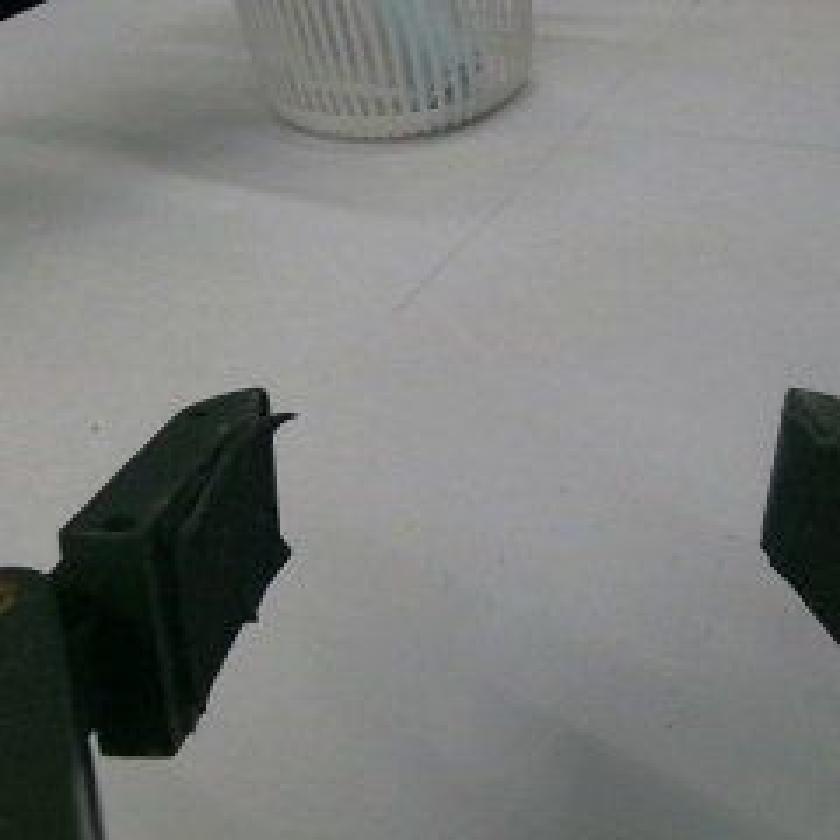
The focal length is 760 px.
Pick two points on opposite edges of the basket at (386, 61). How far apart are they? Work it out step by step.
Real size ≈ 11.8 cm
Edge pixels: (257, 70), (530, 70)
Size in the image = 530 - 257 = 273 px
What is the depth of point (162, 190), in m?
0.32
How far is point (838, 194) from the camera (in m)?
0.24
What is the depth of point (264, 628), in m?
0.16
